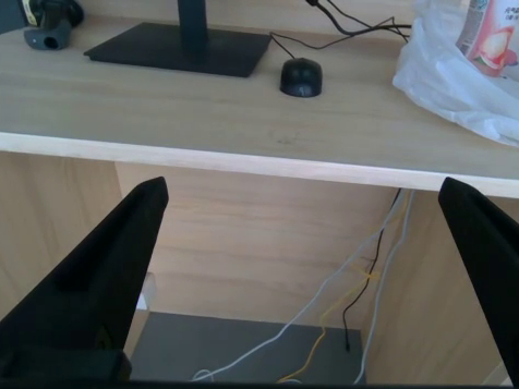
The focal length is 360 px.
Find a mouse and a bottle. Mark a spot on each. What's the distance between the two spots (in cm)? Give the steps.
Mouse: at (300, 76), depth ≈ 40.8 cm
Bottle: at (478, 41), depth ≈ 41.4 cm
Difference across the image ≈ 21.5 cm
Depth difference = 41.4 - 40.8 = 0.6 cm
Straight-line distance = √(difference across the image² + depth difference²) = √(21.5² + 0.6²) = 21.5 cm
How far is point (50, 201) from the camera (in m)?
0.650
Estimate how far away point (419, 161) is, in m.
0.306
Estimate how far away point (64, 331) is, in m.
0.069
